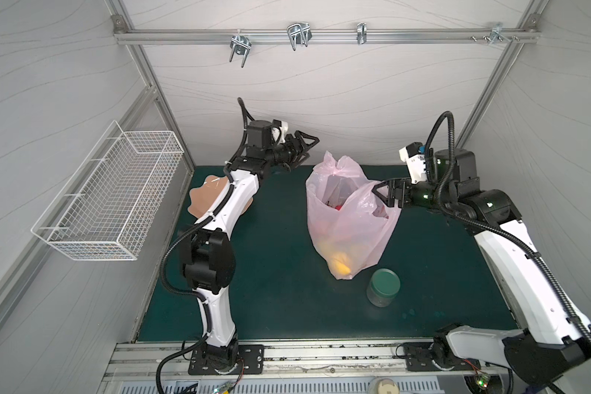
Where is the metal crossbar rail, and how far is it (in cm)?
(458, 35), 81.5 cm
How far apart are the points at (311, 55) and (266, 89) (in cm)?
19.9
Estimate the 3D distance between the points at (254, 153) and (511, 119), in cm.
85.7
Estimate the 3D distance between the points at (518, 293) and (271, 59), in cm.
89.6
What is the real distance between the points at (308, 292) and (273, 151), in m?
0.467
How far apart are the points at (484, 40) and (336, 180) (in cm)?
62.9
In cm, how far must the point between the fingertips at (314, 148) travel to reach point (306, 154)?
3.8
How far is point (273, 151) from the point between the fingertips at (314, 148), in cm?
15.3
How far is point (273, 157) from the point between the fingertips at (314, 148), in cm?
16.1
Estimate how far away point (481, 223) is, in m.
0.455
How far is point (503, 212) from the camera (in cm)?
45.8
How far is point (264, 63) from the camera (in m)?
0.891
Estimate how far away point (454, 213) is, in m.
0.491
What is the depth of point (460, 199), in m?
0.504
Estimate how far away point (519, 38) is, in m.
0.807
